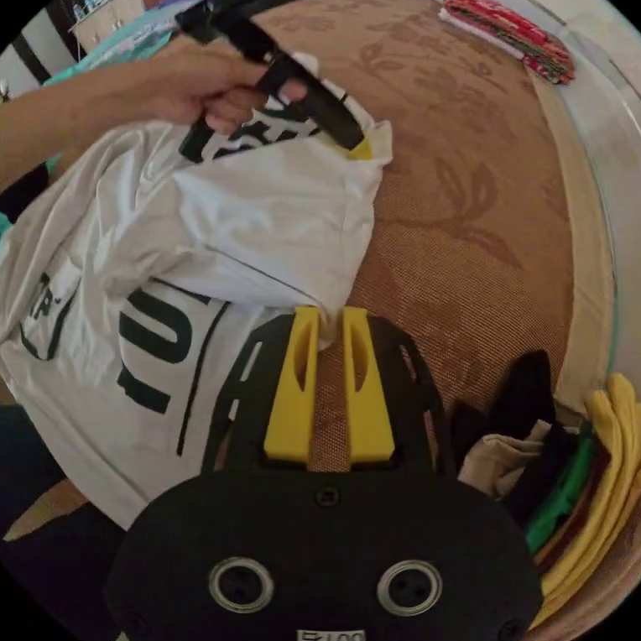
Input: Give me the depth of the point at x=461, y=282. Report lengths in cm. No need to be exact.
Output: 26
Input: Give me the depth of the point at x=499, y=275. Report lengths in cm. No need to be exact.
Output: 26
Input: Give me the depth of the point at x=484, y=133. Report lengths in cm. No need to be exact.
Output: 30
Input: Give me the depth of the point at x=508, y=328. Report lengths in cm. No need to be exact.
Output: 25
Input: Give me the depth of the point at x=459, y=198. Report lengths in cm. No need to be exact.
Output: 27
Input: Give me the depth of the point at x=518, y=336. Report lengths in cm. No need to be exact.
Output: 25
